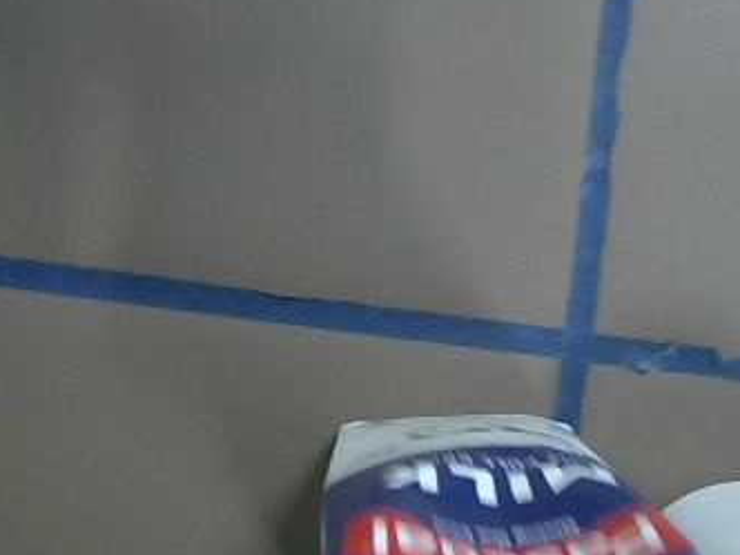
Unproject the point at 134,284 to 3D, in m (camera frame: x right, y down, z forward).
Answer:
(-0.077, 0.002, 0.356)

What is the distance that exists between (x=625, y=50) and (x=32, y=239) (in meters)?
0.210

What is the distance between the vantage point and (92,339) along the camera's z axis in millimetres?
358

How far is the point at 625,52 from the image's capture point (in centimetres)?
35.6

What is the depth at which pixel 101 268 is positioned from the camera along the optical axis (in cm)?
35.6

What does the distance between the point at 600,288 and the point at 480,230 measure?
4.7cm

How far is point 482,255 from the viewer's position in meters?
0.357

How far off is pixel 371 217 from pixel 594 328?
0.086 meters

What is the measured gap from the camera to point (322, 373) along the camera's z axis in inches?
14.07

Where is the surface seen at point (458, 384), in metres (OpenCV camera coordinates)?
(0.030, 0.037, 0.357)

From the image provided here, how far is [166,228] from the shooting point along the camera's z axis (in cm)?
35.6

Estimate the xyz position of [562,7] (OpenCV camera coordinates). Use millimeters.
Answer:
(67, -94, 358)

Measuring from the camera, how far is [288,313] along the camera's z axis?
356 mm

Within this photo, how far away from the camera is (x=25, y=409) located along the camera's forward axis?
1.174 feet

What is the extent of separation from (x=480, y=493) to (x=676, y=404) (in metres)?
0.146

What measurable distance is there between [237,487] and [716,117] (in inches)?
8.25

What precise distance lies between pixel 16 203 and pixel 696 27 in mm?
238

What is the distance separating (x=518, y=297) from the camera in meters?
0.357
